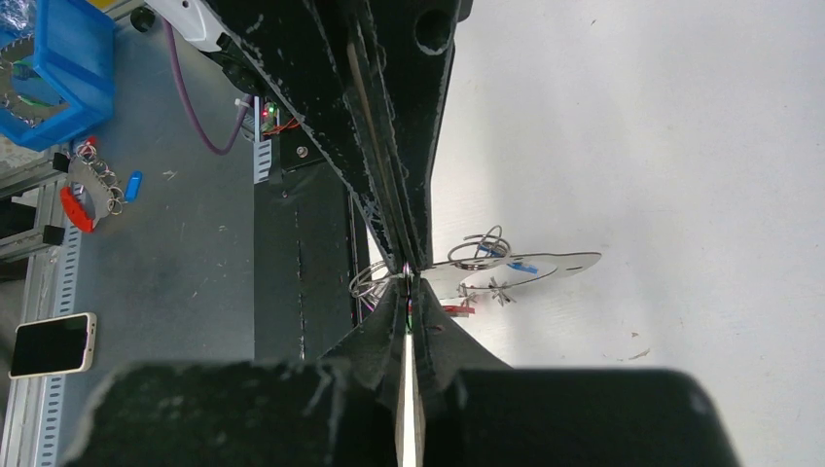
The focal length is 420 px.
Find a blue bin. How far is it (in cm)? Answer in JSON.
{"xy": [49, 78], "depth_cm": 58.9}
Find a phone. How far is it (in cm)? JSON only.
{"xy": [53, 343], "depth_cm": 59.1}
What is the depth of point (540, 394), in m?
0.032
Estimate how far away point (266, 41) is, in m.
0.084
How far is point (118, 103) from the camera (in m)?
0.679
